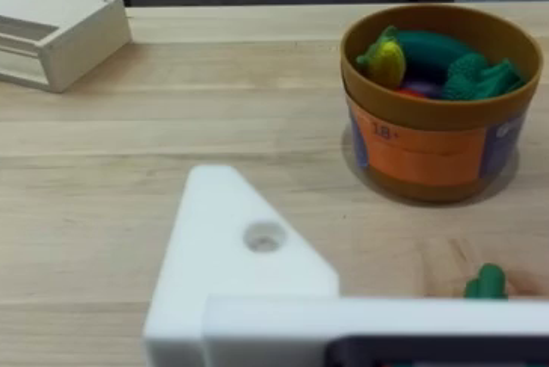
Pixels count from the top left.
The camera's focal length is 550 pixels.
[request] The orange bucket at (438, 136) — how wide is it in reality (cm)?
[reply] About 12.0 cm
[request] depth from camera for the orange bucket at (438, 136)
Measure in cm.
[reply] About 35.0 cm
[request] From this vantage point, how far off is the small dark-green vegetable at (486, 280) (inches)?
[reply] About 12.4 in
